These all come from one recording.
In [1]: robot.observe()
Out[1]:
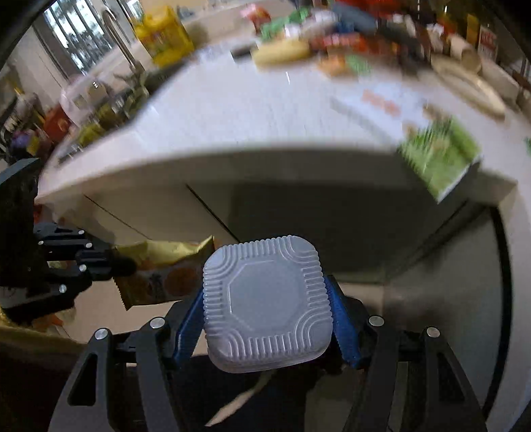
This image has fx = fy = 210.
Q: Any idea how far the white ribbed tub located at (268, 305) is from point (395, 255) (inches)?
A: 17.9
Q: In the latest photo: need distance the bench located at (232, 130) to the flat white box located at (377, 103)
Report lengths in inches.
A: 5.4
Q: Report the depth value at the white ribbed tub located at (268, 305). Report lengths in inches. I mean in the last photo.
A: 3.4
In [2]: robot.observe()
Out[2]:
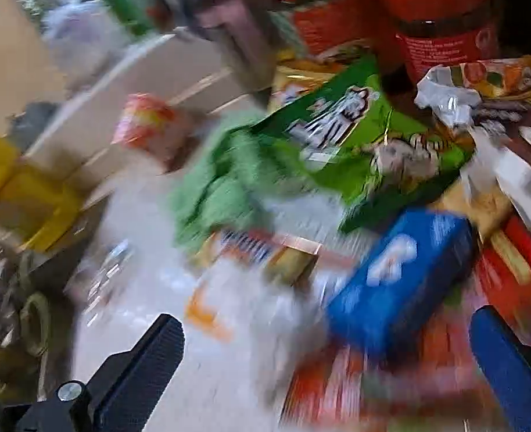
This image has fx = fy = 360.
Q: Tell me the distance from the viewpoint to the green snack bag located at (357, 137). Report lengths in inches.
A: 8.3
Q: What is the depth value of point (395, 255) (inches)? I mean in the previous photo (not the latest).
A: 16.4
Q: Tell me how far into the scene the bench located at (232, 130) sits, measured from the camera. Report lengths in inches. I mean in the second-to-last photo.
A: 7.2
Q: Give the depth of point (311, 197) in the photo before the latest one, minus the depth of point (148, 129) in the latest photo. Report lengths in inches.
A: -4.7
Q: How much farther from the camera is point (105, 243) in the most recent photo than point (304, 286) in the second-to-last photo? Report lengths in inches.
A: 12.7
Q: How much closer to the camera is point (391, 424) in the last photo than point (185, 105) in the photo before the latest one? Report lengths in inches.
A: 3.7
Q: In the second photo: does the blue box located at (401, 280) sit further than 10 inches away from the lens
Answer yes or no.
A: No
